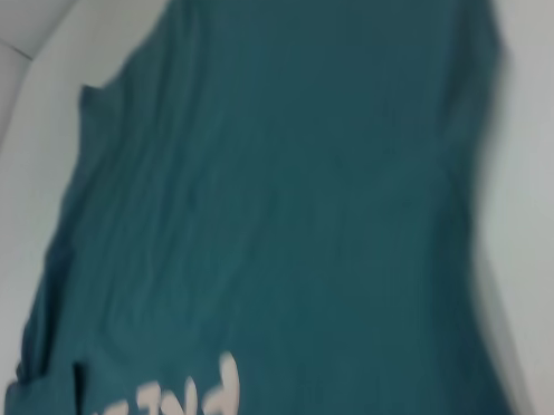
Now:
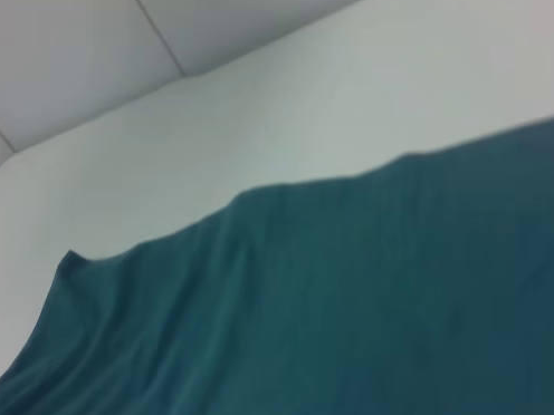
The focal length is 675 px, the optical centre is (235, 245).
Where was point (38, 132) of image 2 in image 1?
[41, 33]
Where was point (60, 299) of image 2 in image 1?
[88, 121]
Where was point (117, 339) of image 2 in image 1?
[130, 119]
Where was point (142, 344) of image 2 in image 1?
[145, 110]
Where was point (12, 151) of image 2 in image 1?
[30, 60]
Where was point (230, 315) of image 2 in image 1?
[195, 54]
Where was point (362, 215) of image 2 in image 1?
out of view
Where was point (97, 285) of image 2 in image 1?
[108, 96]
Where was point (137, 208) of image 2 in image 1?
[123, 35]
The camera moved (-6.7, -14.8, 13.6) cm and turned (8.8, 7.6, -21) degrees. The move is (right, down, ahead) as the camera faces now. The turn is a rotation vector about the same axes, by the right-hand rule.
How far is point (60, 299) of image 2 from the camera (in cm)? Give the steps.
In image 1: (88, 121)
Lens distortion: small
Without the rotation = (88, 121) rotated by (-8.8, -7.6, 21) degrees = (34, 160)
Disparity in y = 160 - 299 = -139 px
Pixels from centre = 160 - 245 = -85 px
Depth = (focal length · move down - pixels from centre · move ahead) / disparity = (675 · (-14.8) - (-85) · 13.6) / (-139) = (-9990 - (-1156)) / (-139) = -8834 / (-139) = 63.6 cm
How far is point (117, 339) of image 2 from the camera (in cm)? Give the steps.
In image 1: (130, 119)
Lens distortion: small
Without the rotation = (130, 119) rotated by (-8.8, -7.6, 21) degrees = (75, 175)
Disparity in y = 175 - 339 = -164 px
Pixels from centre = 175 - 245 = -70 px
Depth = (focal length · move down - pixels from centre · move ahead) / disparity = (675 · (-14.8) - (-70) · 13.6) / (-164) = (-9990 - (-952)) / (-164) = -9038 / (-164) = 55.1 cm
